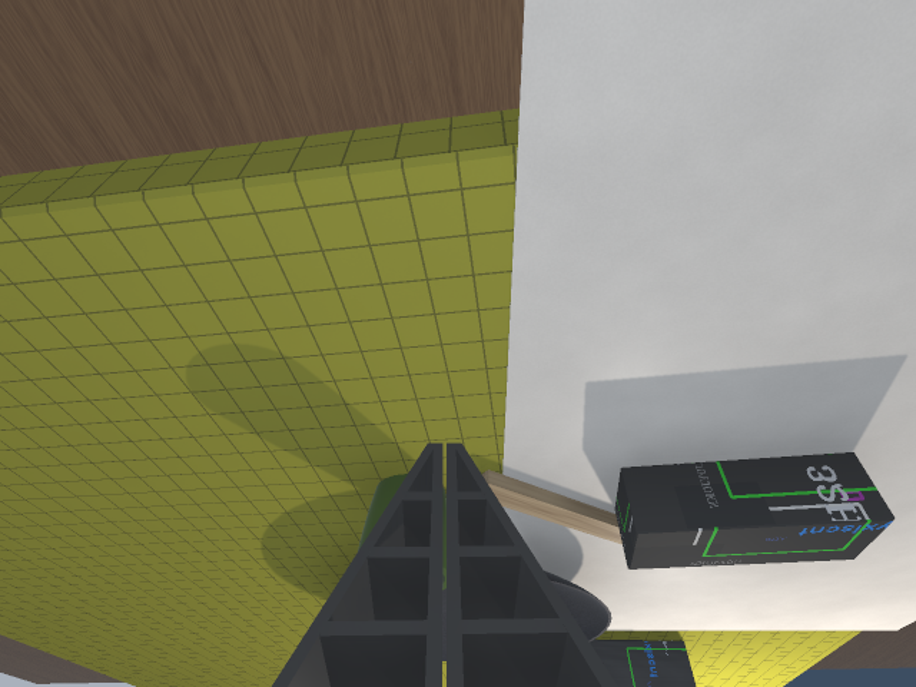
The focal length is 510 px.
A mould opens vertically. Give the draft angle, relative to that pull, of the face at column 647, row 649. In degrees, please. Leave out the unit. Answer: 1
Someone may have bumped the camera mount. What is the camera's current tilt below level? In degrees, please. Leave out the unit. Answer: 45
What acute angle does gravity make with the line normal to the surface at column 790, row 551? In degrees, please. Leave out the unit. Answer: 0
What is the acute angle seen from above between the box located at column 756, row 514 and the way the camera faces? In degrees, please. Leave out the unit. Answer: 81
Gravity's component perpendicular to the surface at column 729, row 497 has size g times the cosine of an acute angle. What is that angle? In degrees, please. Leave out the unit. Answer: 90
